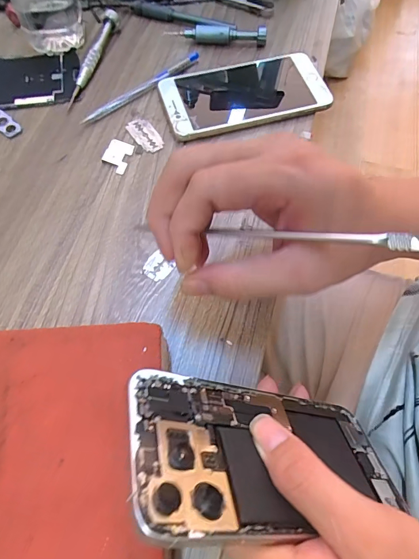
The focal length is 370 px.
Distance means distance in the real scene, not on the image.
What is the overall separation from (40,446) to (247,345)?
0.139 m

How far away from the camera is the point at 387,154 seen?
1.348 meters

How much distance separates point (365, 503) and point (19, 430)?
172 mm

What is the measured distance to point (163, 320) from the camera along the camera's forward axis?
26.9 cm

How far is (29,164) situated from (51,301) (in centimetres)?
13.5

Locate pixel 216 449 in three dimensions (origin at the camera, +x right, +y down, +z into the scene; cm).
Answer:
(0.3, 8.0, 17.6)

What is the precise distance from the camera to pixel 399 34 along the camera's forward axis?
153.0cm

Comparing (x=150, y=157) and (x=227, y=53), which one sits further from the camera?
(x=227, y=53)

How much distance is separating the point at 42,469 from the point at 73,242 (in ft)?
0.542

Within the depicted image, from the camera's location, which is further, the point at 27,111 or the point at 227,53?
the point at 227,53

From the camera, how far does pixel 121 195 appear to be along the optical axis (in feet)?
1.028

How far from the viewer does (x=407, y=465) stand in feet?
0.978

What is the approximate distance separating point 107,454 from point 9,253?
7.01 inches

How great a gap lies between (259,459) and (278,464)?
1.3cm

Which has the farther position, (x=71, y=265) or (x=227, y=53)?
(x=227, y=53)

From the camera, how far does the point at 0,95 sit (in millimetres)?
355

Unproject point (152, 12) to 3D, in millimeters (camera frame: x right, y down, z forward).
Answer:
(-63, -294, 412)

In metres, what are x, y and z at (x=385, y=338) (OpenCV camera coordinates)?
(0.183, 0.061, 0.387)

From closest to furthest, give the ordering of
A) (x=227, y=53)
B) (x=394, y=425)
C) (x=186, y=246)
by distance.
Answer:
(x=186, y=246), (x=394, y=425), (x=227, y=53)

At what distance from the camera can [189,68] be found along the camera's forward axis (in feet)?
1.234

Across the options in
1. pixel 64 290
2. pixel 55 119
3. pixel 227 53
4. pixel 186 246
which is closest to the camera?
pixel 186 246

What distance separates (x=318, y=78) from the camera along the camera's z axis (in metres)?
0.364

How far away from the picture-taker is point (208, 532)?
0.468ft
